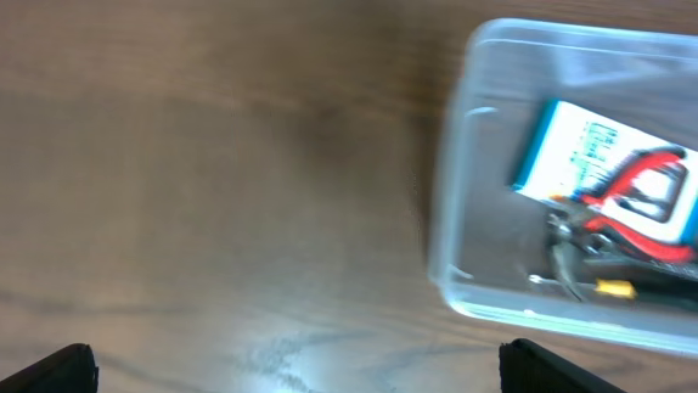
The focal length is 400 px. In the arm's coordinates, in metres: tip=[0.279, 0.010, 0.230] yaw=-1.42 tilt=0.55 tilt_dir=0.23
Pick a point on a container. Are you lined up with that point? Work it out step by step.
Container: pixel (620, 72)
Going straight down, the gripper lands at: (323, 286)
Offset right in the picture ~ 0.234 m
Offset up in the picture ~ 0.172 m
Picture right, in the arm's axes = (cos(yaw), sin(yaw)) = (cos(-1.42), sin(-1.42)) = (0.150, -0.989)
Picture up, in the arm's axes = (-sin(yaw), cos(yaw)) = (0.989, 0.150)
Move = offset right * picture right + offset up * picture up = 0.234 * (0.150, -0.989) + 0.172 * (0.989, 0.150) = (0.205, -0.206) m
Goal = tip + move = (0.279, 0.010) + (0.205, -0.206) = (0.484, -0.196) m
Distance to move = sqrt(0.205**2 + (-0.206)**2) = 0.291 m
Lined up (within 0.02 m)? 0.291 >= 0.02, so no
